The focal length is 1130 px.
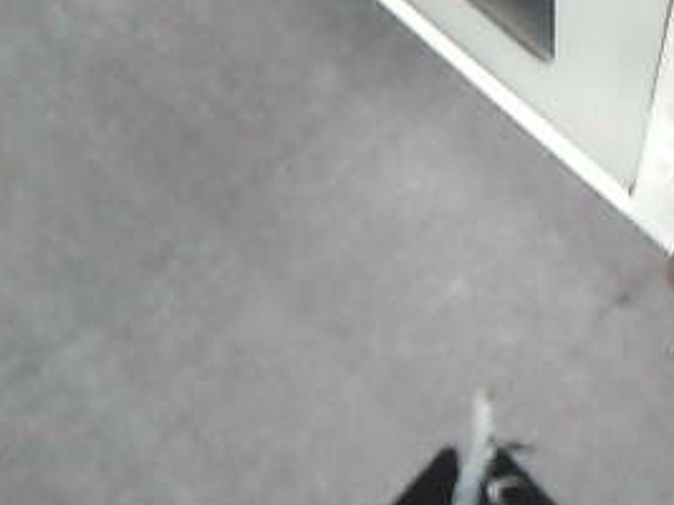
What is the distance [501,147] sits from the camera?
380 millimetres

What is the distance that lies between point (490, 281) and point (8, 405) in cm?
15.8

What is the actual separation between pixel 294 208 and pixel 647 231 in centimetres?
11.7

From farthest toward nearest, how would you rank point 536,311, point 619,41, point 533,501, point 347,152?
1. point 347,152
2. point 536,311
3. point 619,41
4. point 533,501

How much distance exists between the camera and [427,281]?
369 mm

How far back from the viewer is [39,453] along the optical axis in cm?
37.1

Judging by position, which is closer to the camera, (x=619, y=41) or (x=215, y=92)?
(x=619, y=41)

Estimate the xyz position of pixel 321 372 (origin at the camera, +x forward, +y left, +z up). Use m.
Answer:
(0.365, 0.005, -0.038)

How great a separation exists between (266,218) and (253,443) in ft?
0.245

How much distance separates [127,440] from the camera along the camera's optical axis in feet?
1.206

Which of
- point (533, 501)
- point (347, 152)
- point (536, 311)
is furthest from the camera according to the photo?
point (347, 152)

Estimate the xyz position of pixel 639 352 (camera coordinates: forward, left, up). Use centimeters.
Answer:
(35.0, -9.5, -3.2)

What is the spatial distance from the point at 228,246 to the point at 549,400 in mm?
117

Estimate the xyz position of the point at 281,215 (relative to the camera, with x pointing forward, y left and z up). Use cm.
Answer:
(38.4, 1.8, 1.2)

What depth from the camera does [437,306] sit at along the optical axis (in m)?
0.366

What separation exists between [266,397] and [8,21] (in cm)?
16.8

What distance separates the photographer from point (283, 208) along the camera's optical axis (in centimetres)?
38.5

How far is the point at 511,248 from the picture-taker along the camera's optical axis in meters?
0.368

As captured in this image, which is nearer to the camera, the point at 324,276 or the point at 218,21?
the point at 324,276

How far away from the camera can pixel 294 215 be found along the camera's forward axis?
1.258 ft

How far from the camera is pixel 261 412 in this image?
36.4 centimetres

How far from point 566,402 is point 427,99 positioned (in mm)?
115

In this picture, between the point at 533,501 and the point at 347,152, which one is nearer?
the point at 533,501
